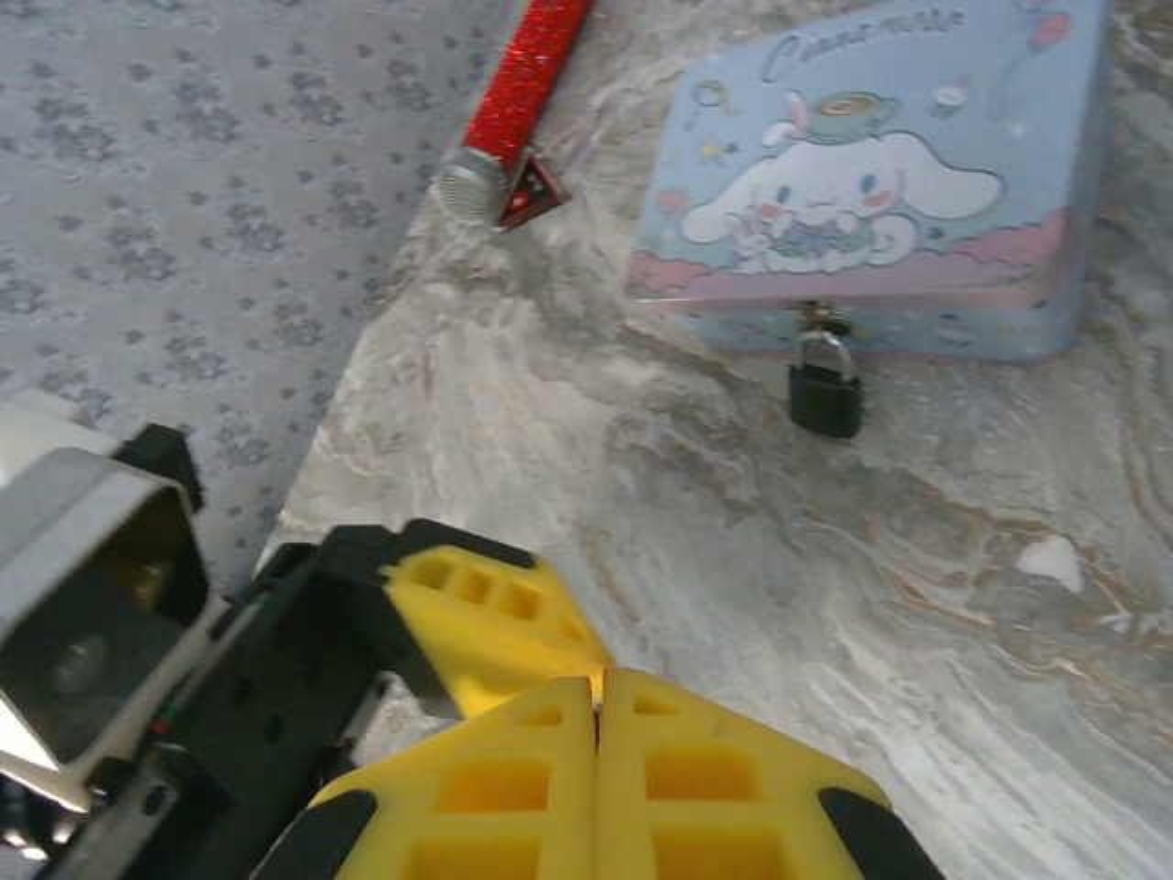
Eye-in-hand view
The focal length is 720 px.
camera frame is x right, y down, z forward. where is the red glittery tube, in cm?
(-8.1, -18.2, 50.3)
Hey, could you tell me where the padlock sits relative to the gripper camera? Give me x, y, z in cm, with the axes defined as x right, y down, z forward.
(10.3, -2.0, 31.0)
